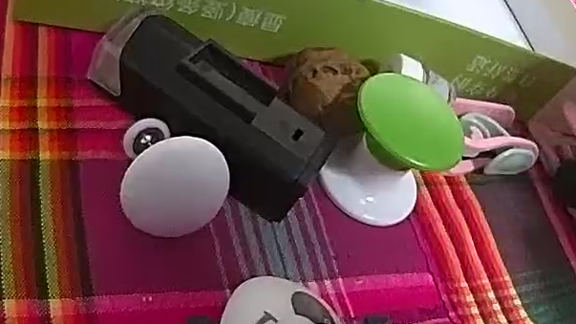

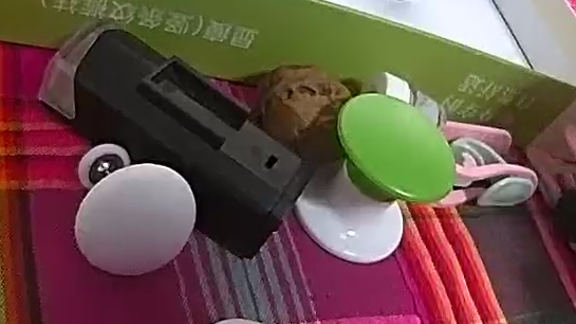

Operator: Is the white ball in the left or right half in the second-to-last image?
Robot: left
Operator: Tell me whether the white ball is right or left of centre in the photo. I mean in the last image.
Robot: left
